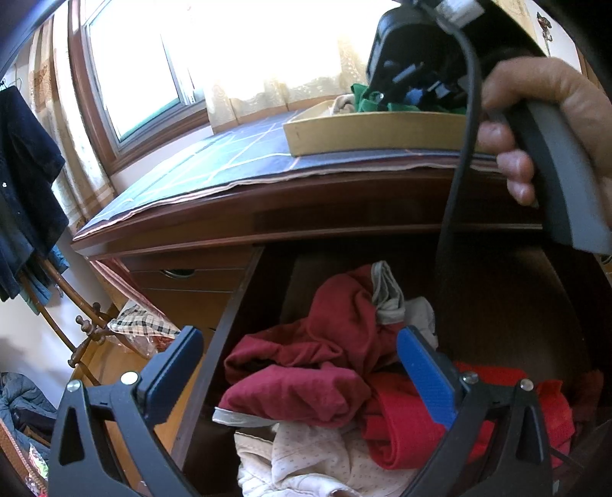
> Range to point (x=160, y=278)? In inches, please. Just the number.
13.7
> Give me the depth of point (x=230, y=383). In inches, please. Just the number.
5.5
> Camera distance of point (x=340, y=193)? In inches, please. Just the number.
5.8
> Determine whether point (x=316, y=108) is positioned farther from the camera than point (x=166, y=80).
No
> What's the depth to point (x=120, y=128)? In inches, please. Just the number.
31.8
